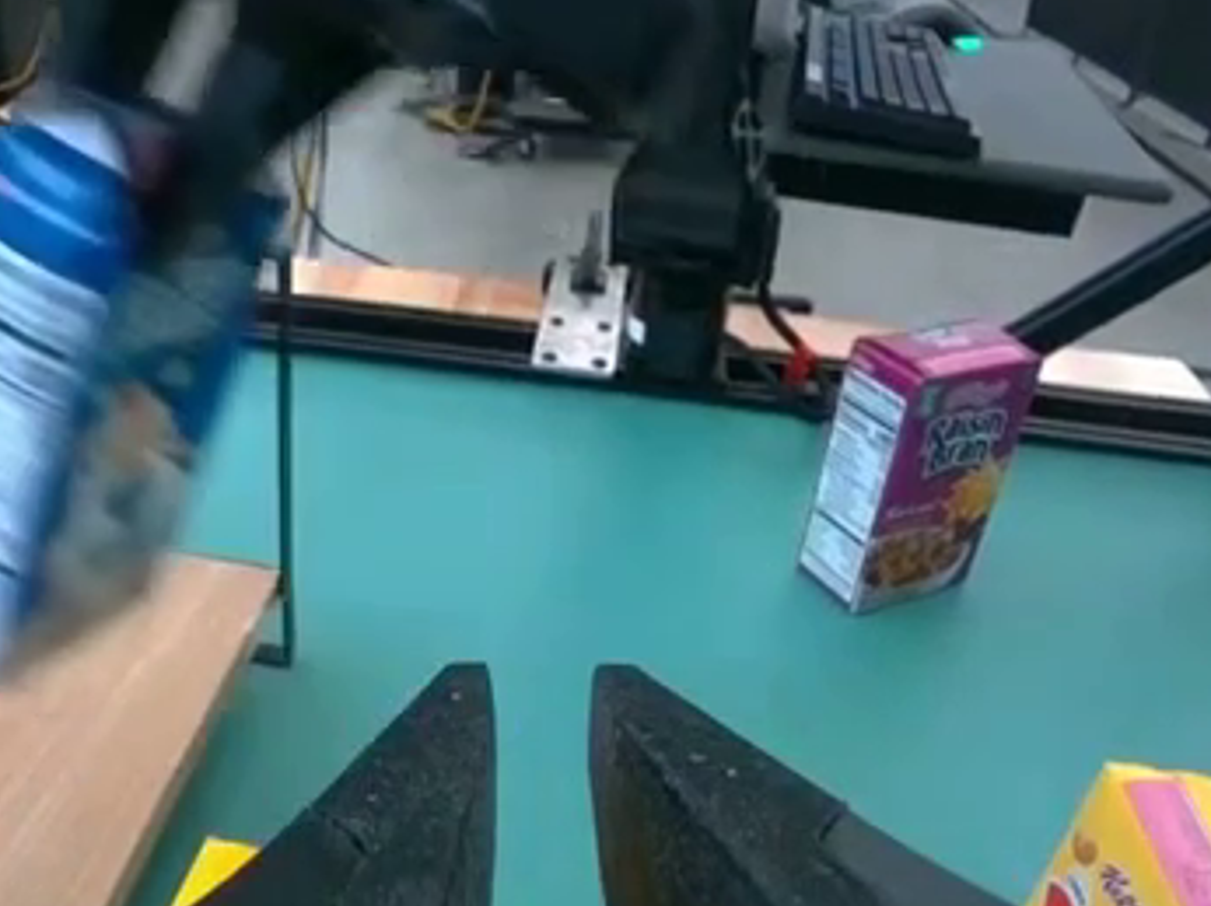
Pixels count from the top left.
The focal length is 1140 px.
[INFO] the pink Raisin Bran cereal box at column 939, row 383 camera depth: 46.7 centimetres.
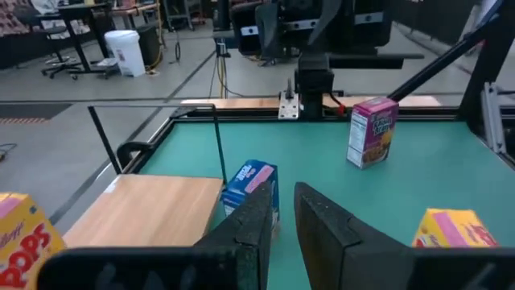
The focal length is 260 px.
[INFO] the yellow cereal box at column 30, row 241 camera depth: 25.2 centimetres.
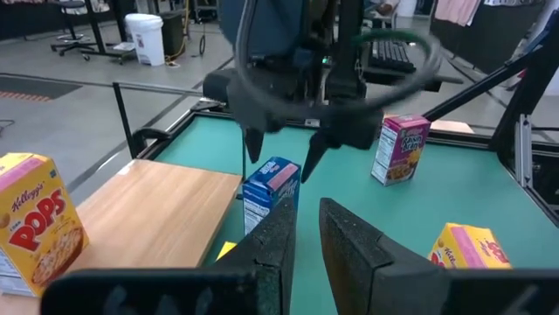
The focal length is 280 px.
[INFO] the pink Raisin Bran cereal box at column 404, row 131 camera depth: 47.3 centimetres.
